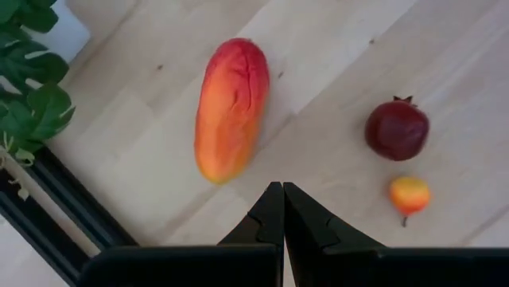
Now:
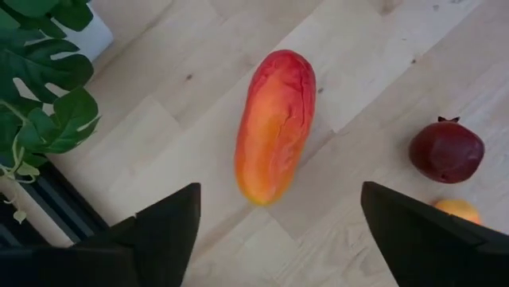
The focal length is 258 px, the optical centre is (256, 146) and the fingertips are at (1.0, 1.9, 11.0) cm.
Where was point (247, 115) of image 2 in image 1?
[201, 102]
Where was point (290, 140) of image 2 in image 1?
[239, 123]
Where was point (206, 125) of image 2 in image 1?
[176, 112]
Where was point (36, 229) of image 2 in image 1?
[43, 207]
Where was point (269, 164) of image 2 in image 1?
[221, 146]
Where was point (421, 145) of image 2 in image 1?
[373, 125]
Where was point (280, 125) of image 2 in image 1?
[227, 110]
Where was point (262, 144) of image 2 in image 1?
[213, 127]
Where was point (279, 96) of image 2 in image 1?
[226, 82]
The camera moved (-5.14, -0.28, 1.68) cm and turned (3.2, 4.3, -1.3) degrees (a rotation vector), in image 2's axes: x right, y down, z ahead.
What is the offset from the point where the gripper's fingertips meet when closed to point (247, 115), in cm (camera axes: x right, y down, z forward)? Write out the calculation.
In image 1: (201, 102)
Lens distortion: small
Without the rotation = (201, 102) rotated by (-3.2, -4.3, 1.3) degrees = (182, 115)
Parallax in x = 182 - 247 = -65 px
Pixels from centre = 182 - 256 = -74 px
Depth = (focal length × move right - pixels from centre × move ahead) / parallax = (258 × (-5.14) - (-74) × 1.68) / (-65) = (-1326.12 - (-124.32)) / (-65) = -1201.8 / (-65) = 18.5 cm
Right of the camera = (x - centre x) × depth / focal length = (247 - 256) × 18.5 / 258 = -0.6 cm
Down from the camera = (y - centre y) × depth / focal length = (115 - 146) × 18.5 / 258 = -2.2 cm
Offset = (right, down, depth) - fingertips = (-0.6, -2.2, 18.5) - (1.0, 1.9, 11.0) = (-1.6, -4.1, 7.5) cm
Would the fingertips close on that exact spot? no
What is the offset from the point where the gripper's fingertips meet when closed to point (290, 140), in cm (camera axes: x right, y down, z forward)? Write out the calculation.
In image 1: (239, 123)
Lens distortion: small
Without the rotation = (239, 123) rotated by (-3.2, -4.3, 1.3) degrees = (220, 137)
Parallax in x = 220 - 290 = -70 px
Pixels from centre = 220 - 256 = -36 px
Depth = (focal length × move right - pixels from centre × move ahead) / parallax = (258 × (-5.14) - (-36) × 1.68) / (-70) = (-1326.12 - (-60.48)) / (-70) = -1265.64 / (-70) = 18.1 cm
Right of the camera = (x - centre x) × depth / focal length = (290 - 256) × 18.1 / 258 = 2.4 cm
Down from the camera = (y - centre y) × depth / focal length = (140 - 146) × 18.1 / 258 = -0.4 cm
Offset = (right, down, depth) - fingertips = (2.4, -0.4, 18.1) - (1.0, 1.9, 11.0) = (1.4, -2.3, 7.1) cm
Would the fingertips close on that exact spot? no
